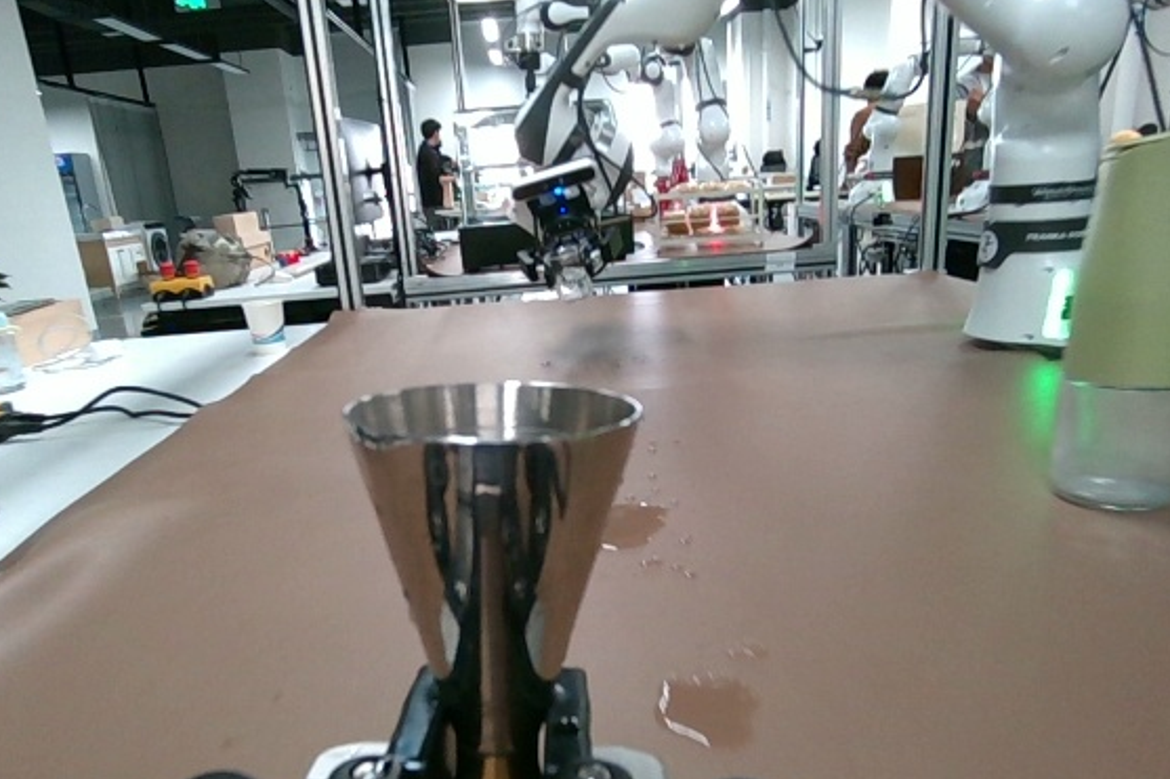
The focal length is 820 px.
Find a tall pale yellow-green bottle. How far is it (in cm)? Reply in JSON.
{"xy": [1129, 364], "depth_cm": 50.8}
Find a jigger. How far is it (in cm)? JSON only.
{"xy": [490, 477], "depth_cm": 10.7}
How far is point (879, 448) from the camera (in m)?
0.681
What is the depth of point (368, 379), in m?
1.075
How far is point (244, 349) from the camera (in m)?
1.414
